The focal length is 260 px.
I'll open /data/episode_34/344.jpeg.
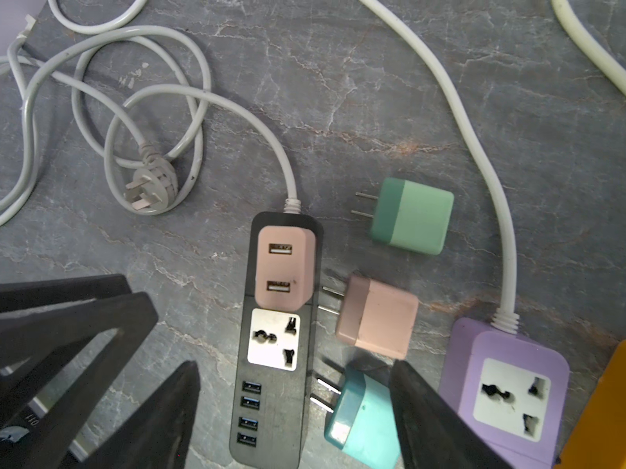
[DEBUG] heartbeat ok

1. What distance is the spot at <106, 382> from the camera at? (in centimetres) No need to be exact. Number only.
10
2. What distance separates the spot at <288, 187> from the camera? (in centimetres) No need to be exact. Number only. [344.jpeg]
20
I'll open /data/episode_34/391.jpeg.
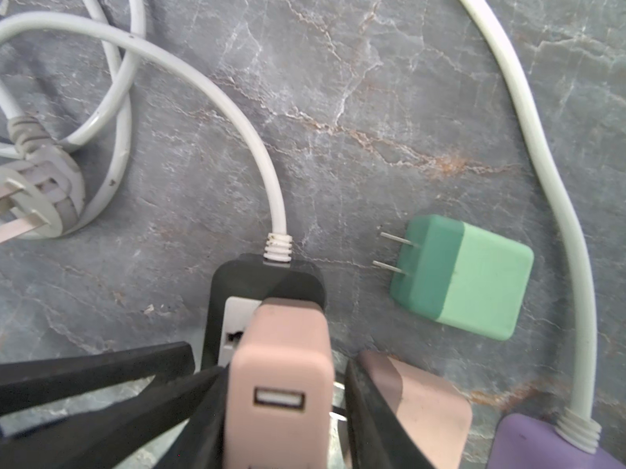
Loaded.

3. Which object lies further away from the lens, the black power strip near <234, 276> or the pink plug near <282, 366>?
black power strip
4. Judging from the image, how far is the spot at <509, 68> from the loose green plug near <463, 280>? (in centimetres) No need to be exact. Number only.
10
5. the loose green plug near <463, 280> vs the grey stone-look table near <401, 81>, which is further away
grey stone-look table
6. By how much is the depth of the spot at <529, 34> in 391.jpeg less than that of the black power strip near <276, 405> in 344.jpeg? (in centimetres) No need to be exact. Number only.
3
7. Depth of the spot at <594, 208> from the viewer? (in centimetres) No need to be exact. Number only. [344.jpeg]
19
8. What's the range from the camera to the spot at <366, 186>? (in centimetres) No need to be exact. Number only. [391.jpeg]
14
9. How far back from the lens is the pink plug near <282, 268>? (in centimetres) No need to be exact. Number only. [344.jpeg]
14
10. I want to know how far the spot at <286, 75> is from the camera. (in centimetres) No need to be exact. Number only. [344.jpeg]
22
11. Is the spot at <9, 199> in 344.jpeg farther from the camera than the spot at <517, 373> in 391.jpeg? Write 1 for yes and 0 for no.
1
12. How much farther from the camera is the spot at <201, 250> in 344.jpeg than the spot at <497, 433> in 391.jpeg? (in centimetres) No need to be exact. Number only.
8
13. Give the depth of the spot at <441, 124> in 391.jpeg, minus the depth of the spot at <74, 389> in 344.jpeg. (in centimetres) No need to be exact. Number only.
5
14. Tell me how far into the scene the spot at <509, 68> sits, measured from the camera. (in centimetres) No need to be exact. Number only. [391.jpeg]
14
